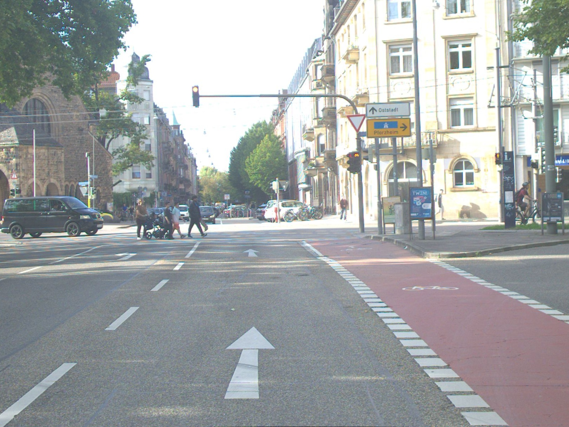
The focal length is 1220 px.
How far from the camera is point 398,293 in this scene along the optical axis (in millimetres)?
18640

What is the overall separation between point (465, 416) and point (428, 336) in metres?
4.85

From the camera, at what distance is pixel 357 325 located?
1443 centimetres

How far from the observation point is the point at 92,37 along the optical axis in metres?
45.5

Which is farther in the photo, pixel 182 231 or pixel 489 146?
pixel 489 146

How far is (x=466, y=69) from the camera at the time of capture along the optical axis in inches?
3042

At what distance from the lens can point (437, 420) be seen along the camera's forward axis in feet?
27.9

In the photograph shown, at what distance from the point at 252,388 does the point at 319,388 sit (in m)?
0.59

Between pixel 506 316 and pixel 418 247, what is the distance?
17.2 meters

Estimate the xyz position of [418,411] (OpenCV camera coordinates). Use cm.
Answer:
(98, 143, 889)

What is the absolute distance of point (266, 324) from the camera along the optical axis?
47.4ft

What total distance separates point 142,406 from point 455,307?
8194 mm

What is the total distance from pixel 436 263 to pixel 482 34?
52848 millimetres

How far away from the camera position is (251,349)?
1226 centimetres

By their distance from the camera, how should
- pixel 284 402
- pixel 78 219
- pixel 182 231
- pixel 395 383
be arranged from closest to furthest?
pixel 284 402 → pixel 395 383 → pixel 182 231 → pixel 78 219

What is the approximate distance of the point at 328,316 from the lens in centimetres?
1530

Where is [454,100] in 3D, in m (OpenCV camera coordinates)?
(10.82, -7.11, 77.41)

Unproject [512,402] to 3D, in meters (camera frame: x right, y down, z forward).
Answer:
(1.72, 1.42, 9.19)

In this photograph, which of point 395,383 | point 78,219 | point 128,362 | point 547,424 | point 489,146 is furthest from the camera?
point 489,146

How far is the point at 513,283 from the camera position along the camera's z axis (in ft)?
68.0

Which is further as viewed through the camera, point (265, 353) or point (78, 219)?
point (78, 219)

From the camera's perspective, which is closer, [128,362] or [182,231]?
[128,362]

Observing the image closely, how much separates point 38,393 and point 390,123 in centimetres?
3214
